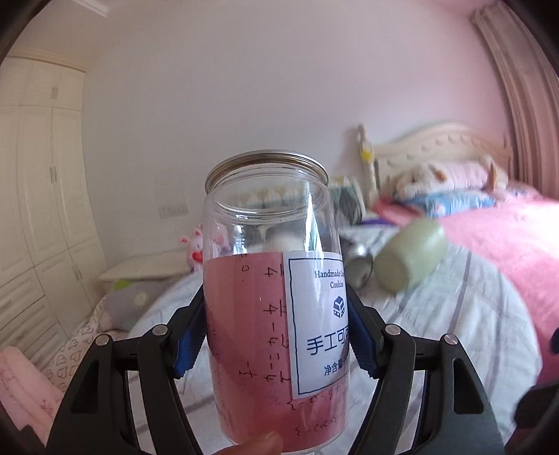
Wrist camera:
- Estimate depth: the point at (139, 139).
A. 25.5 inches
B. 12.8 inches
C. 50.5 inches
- C.
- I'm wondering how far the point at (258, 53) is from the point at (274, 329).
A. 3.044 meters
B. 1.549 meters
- B.
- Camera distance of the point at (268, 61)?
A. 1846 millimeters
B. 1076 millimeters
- B.
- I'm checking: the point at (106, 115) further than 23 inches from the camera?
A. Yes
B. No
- A.
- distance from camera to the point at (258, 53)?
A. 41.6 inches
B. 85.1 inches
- A.
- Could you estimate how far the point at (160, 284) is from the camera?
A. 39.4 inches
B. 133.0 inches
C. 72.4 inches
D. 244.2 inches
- A.
